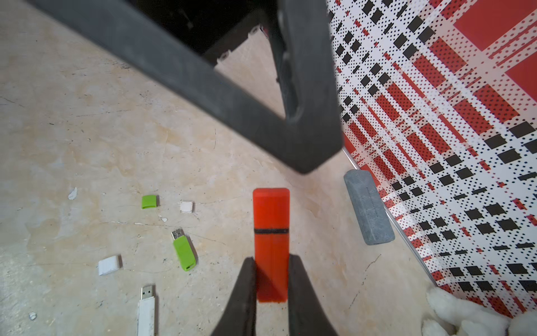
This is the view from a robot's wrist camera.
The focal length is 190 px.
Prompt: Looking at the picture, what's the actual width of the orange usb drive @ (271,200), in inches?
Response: 0.6

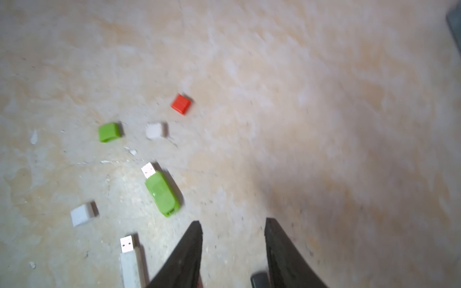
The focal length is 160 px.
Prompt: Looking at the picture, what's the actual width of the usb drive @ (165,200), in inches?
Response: 0.8

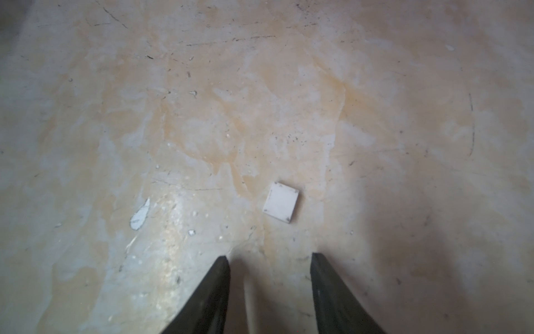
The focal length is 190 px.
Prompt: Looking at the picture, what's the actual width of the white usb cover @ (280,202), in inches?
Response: 0.7

